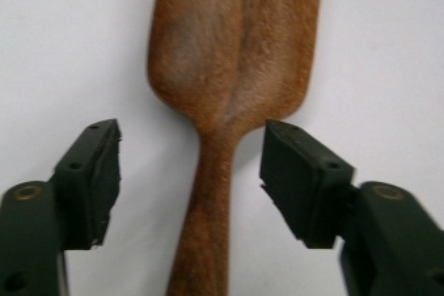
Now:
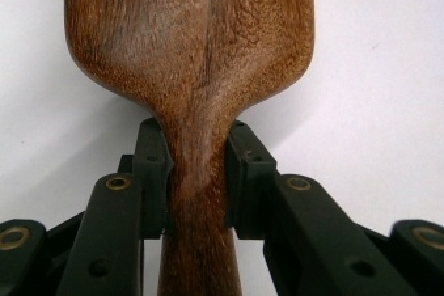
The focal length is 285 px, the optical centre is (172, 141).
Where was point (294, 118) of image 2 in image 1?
[305, 109]
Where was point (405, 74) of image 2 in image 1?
[402, 70]
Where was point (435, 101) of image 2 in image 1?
[429, 92]
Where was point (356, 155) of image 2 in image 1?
[360, 138]
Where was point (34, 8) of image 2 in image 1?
[99, 29]
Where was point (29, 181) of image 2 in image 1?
hidden
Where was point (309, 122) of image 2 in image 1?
[318, 112]
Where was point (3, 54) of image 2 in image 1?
[77, 65]
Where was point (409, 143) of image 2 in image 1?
[406, 128]
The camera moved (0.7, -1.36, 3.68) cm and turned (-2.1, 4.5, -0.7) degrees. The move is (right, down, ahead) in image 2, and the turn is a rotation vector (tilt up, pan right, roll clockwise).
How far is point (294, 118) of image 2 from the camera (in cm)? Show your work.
Same point in image 1: (305, 109)
Lens distortion: small
Corrected for the turn = (305, 109) rotated by (2.1, -4.5, 0.7) degrees = (280, 101)
Parallax in y = 101 − 118 = -17 px
Pixels from centre = 101 − 141 = -40 px
Depth = (focal length × move down − pixels from centre × move ahead) / parallax = (285 × (-1.36) − (-40) × 3.68) / (-17) = (-387.6 − (-147.2)) / (-17) = -240.4 / (-17) = 14.1 cm
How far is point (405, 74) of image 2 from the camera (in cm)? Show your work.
Same point in image 1: (402, 70)
Lens distortion: small
Corrected for the turn = (402, 70) rotated by (2.1, -4.5, 0.7) degrees = (370, 66)
Parallax in x = 370 − 405 = -35 px
Pixels from centre = 370 − 172 = 198 px
Depth = (focal length × move right − pixels from centre × move ahead) / parallax = (285 × 0.7 − 198 × 3.68) / (-35) = (199.5 − 728.64) / (-35) = -529.14 / (-35) = 15.1 cm
